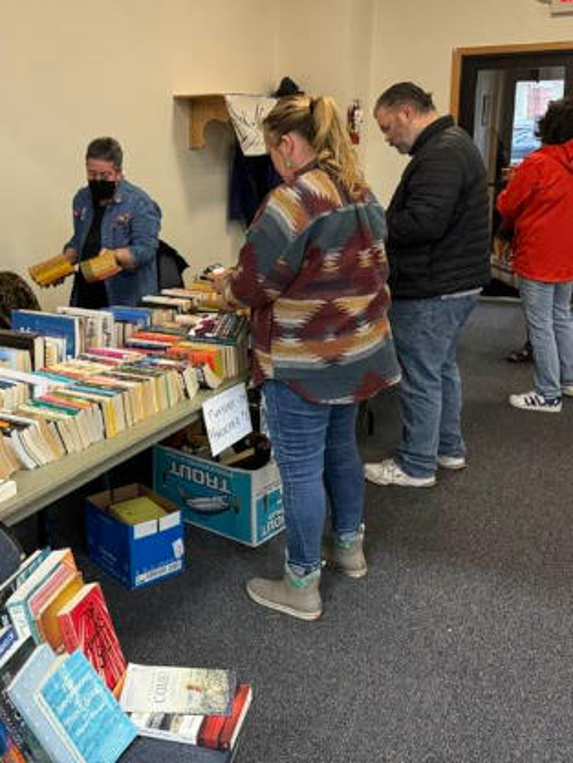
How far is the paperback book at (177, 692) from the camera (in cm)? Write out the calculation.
Opposite edges: (121, 688), (233, 694)
Real size ≈ 21.1 cm
Apparent size = √((233 − 121)² + (694 − 688)²) = 112 px
Focal length ≈ 840 px
Distance from the camera = focal length × real size / apparent size = 840 × 21.1 / 112 = 158.2 cm
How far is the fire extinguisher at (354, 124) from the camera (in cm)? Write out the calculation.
Opposite edges: (354, 99), (354, 145)
Real size ≈ 37.7 cm
Apparent size = 145 − 99 = 46 px
Distance from the camera = focal length × real size / apparent size = 840 × 37.7 / 46 = 688.4 cm
